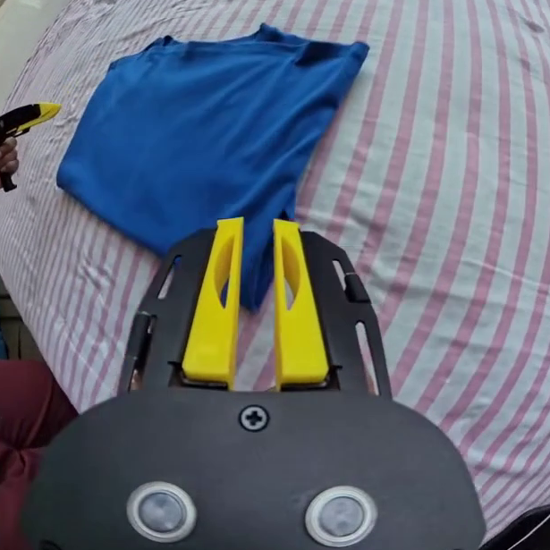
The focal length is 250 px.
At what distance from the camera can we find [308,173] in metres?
0.265

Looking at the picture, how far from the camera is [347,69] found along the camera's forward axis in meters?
0.230

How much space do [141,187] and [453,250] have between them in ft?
1.389

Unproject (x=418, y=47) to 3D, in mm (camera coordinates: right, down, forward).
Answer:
(204, -287, 210)

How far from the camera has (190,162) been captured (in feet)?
1.020

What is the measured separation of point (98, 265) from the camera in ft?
1.256

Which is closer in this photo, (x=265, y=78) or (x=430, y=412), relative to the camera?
(x=430, y=412)

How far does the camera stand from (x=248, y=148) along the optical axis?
0.919 feet

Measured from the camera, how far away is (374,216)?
24.2 cm

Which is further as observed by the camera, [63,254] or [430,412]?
[63,254]

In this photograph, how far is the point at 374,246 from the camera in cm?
24.5

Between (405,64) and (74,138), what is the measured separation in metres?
0.672

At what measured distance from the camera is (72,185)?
15.83 inches

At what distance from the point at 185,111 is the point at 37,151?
0.717 metres

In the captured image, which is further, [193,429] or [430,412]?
[430,412]

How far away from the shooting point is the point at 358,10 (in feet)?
0.747

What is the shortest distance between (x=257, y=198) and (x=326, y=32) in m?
0.283

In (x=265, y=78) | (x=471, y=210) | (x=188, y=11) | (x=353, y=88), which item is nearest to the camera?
(x=471, y=210)

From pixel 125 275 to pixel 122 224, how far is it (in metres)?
0.081

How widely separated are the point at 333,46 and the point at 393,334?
1.180 feet

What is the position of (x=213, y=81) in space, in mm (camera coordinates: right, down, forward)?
(-92, -291, 297)

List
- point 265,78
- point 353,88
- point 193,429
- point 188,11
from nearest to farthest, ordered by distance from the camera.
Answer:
point 193,429 → point 353,88 → point 265,78 → point 188,11

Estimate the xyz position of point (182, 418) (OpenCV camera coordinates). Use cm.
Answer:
(-1.9, 3.3, 5.0)
